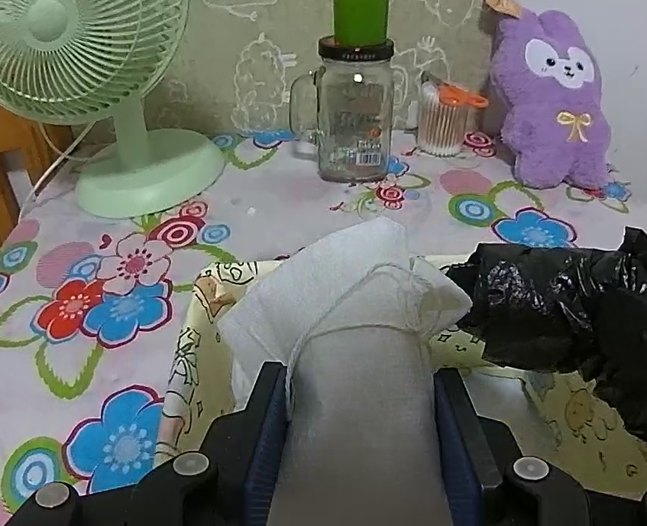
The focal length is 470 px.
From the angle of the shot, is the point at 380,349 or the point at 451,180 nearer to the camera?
the point at 380,349

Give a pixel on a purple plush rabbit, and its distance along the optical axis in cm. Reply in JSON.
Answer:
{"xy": [554, 96], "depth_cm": 43.6}

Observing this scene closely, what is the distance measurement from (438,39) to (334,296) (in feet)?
1.669

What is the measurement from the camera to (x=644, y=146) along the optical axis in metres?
0.591

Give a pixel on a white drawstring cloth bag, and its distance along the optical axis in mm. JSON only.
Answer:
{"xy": [352, 326], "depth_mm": 106}

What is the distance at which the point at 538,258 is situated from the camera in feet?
0.407

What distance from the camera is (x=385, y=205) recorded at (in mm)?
444

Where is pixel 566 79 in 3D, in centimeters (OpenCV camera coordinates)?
(26.1, -19.9, 43.4)

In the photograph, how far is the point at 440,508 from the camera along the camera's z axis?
89 millimetres

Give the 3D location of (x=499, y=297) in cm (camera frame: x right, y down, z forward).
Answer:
(4.9, 1.0, 12.6)

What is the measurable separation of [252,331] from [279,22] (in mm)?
487

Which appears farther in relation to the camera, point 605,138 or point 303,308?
point 605,138

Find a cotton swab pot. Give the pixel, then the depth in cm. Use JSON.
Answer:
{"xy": [444, 115], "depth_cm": 49.1}

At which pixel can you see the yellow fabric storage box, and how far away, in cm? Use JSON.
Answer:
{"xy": [192, 333], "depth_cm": 19.0}

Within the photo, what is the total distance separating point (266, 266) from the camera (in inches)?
8.75

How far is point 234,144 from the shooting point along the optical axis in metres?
0.553

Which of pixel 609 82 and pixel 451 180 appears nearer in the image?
pixel 451 180

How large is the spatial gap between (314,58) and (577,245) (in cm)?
36.6

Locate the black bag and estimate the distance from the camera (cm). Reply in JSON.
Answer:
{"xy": [558, 303], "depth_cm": 11.6}

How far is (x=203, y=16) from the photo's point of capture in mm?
492

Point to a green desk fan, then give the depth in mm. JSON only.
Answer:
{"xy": [77, 43], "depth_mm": 294}

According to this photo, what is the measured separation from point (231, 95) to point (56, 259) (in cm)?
29.8

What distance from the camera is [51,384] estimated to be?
0.283m
